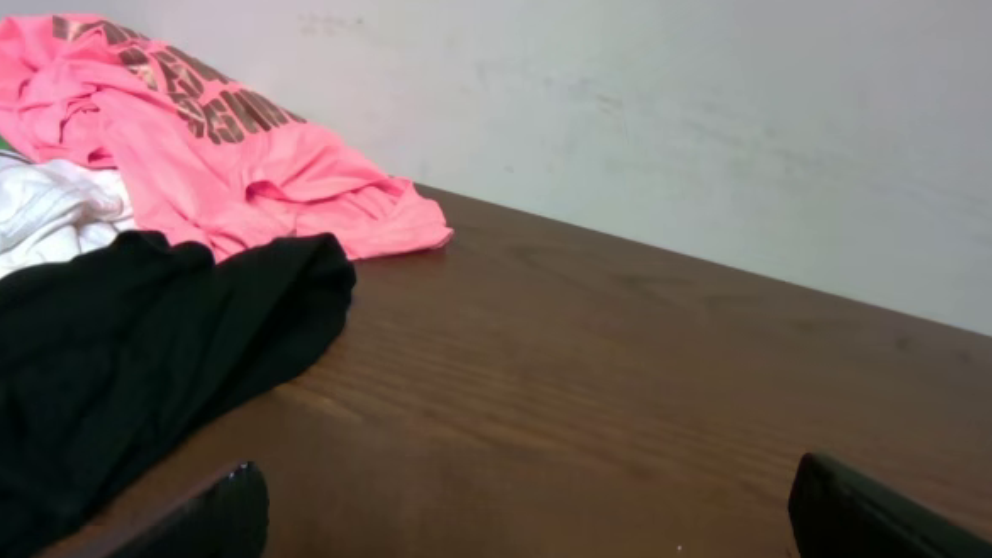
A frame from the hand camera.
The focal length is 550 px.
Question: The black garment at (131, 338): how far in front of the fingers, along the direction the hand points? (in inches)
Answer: approximately 6 in

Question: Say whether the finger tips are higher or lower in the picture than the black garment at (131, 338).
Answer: lower

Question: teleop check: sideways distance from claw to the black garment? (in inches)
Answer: left by 7 in

